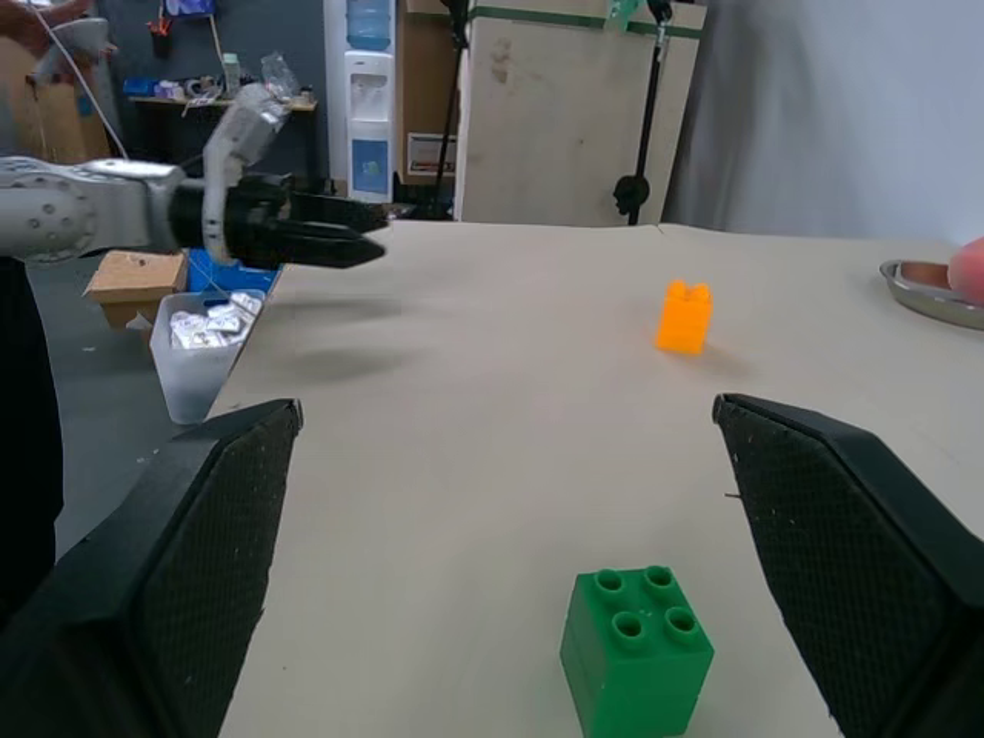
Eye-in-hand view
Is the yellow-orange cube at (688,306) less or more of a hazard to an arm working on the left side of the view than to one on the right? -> less
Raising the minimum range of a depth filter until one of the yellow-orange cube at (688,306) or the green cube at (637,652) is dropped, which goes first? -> the green cube
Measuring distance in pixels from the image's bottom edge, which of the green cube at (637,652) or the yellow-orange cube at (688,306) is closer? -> the green cube
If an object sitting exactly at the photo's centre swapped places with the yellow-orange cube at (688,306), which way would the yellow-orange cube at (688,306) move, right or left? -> left
